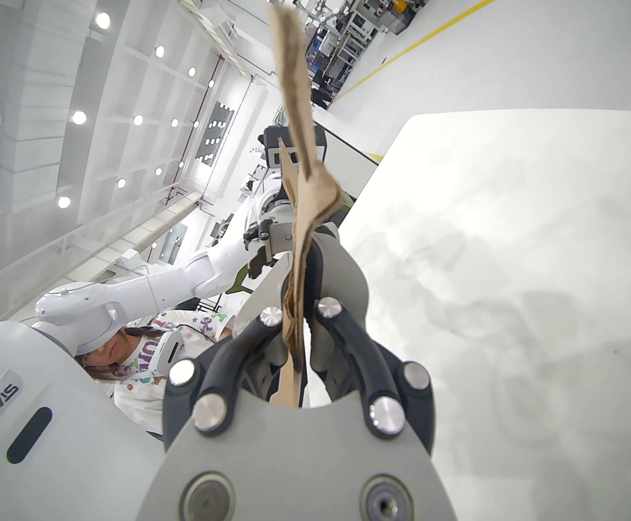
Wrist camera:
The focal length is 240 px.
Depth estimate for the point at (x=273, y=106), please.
The camera is 560.1 cm from the point at (x=273, y=106).
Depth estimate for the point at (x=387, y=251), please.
The camera is 44.0 cm from the point at (x=387, y=251).
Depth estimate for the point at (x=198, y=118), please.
The camera is 594.5 cm from the point at (x=198, y=118).
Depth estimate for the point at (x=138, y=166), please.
The camera is 513.0 cm from the point at (x=138, y=166).
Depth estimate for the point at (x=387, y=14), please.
The camera is 269.7 cm from the point at (x=387, y=14).
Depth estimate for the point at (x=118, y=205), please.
The camera is 511.5 cm from the point at (x=118, y=205).
